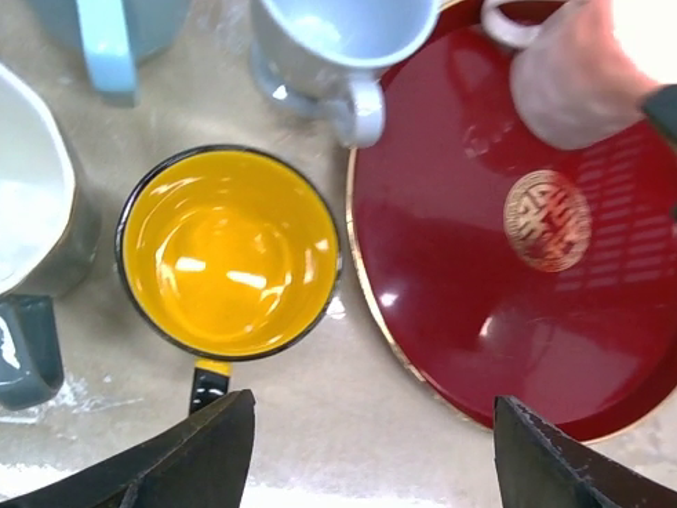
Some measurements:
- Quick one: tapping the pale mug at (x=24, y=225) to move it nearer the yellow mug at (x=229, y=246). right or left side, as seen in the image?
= left
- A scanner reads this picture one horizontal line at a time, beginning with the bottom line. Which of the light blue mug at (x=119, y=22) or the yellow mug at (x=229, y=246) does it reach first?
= the yellow mug
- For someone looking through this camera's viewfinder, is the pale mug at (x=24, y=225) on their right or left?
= left
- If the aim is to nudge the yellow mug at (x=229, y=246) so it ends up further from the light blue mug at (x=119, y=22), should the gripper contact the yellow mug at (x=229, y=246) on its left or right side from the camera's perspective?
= left
